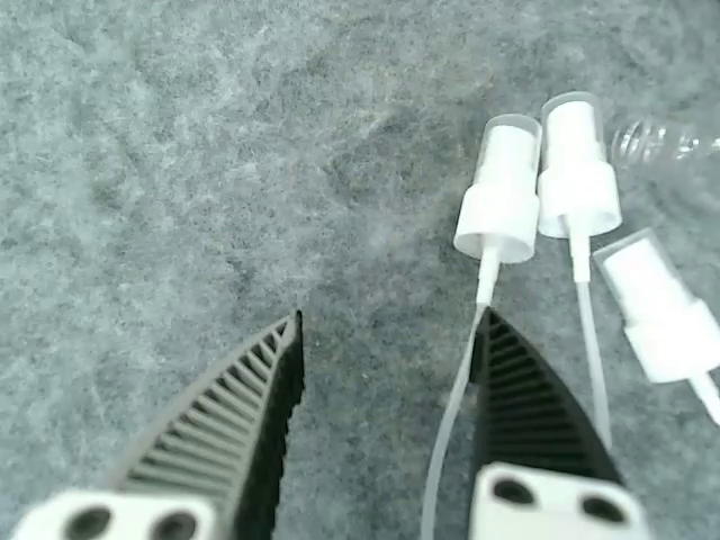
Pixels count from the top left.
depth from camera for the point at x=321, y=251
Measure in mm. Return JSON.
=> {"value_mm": 142}
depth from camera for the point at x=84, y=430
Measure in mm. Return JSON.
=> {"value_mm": 132}
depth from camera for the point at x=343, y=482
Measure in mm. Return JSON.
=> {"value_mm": 131}
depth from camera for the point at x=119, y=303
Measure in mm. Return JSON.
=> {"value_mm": 138}
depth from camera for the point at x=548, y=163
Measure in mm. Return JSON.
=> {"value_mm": 141}
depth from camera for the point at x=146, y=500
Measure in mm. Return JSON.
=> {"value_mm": 71}
